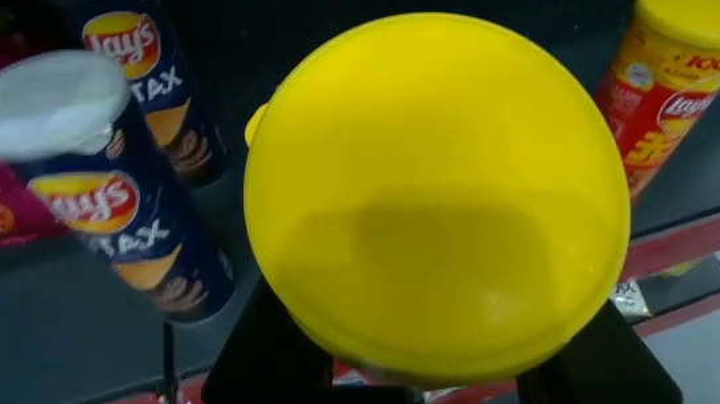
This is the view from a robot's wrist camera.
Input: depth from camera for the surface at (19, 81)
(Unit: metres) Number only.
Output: 0.218
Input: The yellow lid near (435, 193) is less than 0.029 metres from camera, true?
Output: no
